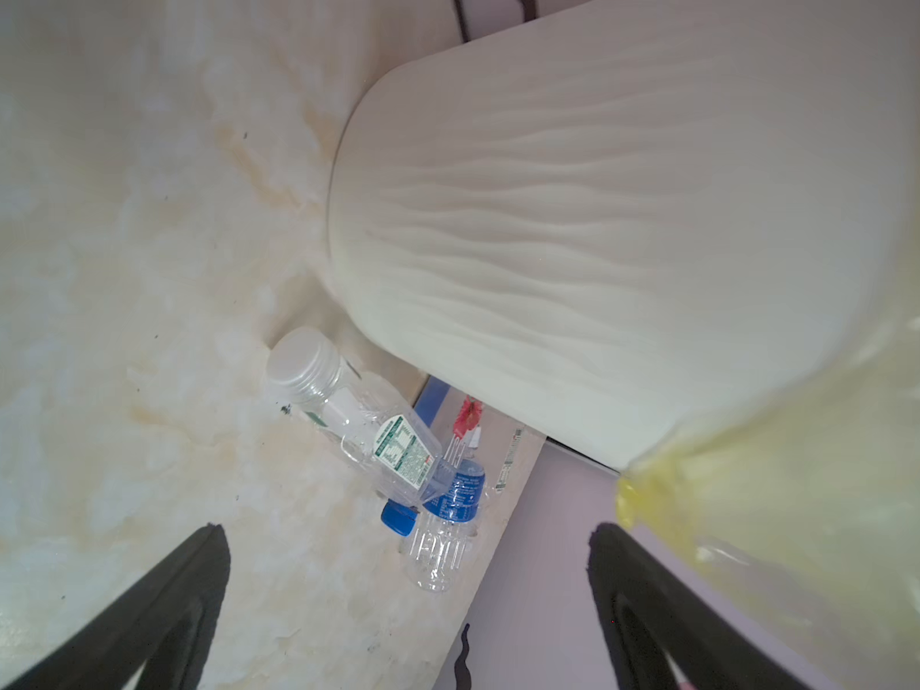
In camera depth, does carrying the blue cap seen at (396, 517) to the white cap seen at (304, 358) take it farther from the lens or closer to the lens?
[1] farther [2] closer
2
Quick one: in the image, is the white cap seen at (304, 358) down or up from the blue cap seen at (396, 517)?
[1] down [2] up
2
Is the white cap seen at (304, 358) more than 2 centimetres wide from edge to edge?
[1] No [2] Yes
2
Right or left? Which way must the white cap seen at (304, 358) be moved for it to appear horizontally centred in the photo?
[1] right [2] left
1
